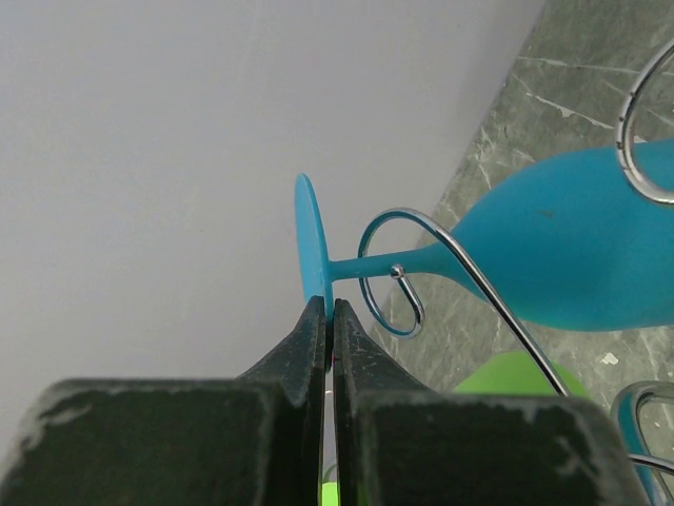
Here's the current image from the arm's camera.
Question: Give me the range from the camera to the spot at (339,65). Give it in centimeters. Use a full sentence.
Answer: The distance between the lens and the spot at (339,65) is 38 cm.

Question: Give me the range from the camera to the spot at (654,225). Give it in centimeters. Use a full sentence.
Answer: The distance between the lens and the spot at (654,225) is 14 cm.

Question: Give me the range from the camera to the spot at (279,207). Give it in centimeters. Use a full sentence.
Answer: The distance between the lens and the spot at (279,207) is 44 cm.

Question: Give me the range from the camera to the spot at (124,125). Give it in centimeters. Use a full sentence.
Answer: The distance between the lens and the spot at (124,125) is 32 cm.

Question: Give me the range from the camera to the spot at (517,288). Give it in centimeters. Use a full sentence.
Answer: The distance between the lens and the spot at (517,288) is 15 cm.

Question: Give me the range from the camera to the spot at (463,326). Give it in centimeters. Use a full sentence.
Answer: The distance between the lens and the spot at (463,326) is 52 cm.

